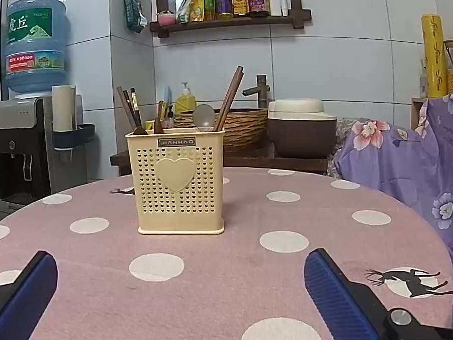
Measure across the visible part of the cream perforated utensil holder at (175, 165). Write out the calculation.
True span ~ 13.0 cm
Edge pixels: (133, 181), (222, 181)
Span in the image = 222 - 133 = 89 px
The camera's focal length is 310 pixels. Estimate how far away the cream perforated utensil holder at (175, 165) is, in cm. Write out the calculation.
Depth = focal length * true span / span in the image = 310 * 13.0 / 89 = 45.3 cm
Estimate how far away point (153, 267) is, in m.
0.370
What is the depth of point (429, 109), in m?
0.926
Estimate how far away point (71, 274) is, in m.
0.354
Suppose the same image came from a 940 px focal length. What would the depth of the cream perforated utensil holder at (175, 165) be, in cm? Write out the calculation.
Depth = focal length * true span / span in the image = 940 * 13.0 / 89 = 137.3 cm
